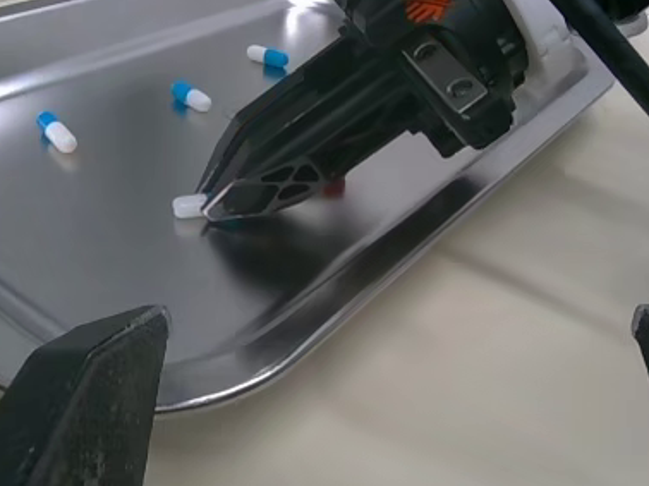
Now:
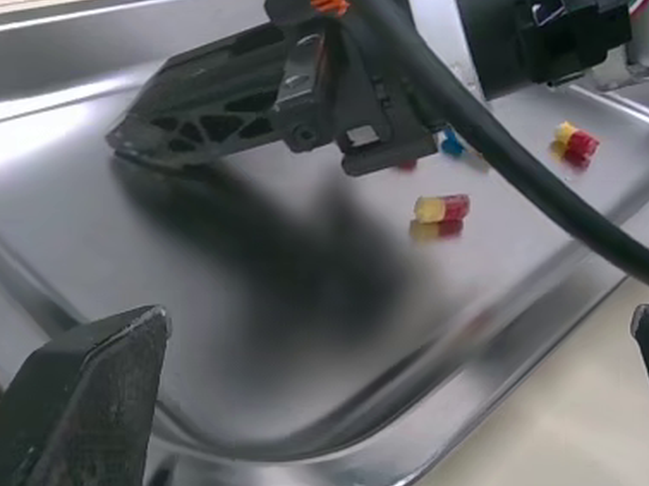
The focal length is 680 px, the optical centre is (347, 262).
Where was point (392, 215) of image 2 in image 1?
hidden
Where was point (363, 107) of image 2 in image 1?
moved
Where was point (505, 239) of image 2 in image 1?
[390, 188]
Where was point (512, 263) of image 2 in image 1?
[395, 207]
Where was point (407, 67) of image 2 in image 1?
moved
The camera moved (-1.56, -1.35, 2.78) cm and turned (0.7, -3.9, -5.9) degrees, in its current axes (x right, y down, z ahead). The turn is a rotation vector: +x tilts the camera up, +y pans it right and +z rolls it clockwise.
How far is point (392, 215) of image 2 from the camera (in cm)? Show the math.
Match in image 1: hidden, so can't triangulate
Depth by eye ≈ 21.6 cm
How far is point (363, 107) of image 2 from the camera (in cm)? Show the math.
Match in image 1: it moved, so can't triangulate
Depth by eye ≈ 16.1 cm
